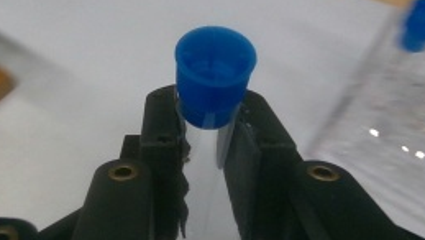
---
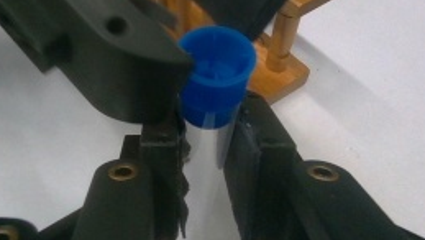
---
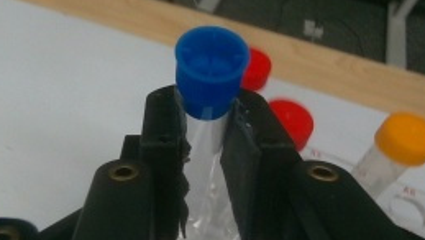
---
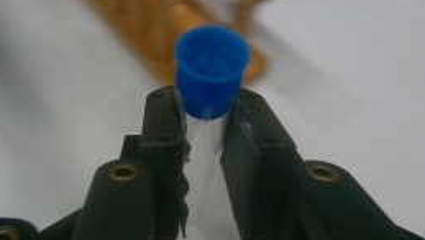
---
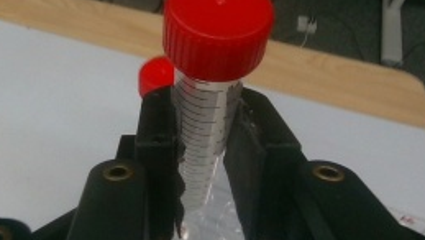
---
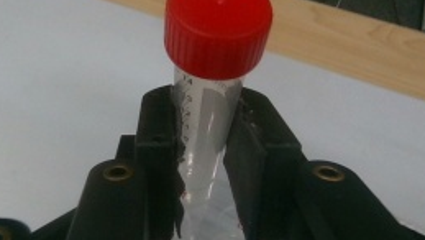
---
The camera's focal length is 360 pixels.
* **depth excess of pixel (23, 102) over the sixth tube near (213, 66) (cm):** 16
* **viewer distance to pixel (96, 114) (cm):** 22
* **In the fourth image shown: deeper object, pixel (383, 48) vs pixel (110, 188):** pixel (383, 48)
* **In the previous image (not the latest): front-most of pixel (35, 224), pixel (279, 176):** pixel (279, 176)
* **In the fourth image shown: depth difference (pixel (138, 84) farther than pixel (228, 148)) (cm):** 15
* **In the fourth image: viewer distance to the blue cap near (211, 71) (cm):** 7
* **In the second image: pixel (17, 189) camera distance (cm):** 21
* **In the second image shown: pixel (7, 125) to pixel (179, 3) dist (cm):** 15
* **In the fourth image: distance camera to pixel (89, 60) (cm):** 25
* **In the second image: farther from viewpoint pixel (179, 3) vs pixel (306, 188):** pixel (179, 3)
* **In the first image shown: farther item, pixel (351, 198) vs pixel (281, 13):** pixel (281, 13)
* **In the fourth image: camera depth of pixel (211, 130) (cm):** 8
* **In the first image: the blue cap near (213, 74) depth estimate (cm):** 8
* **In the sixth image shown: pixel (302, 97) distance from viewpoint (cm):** 24
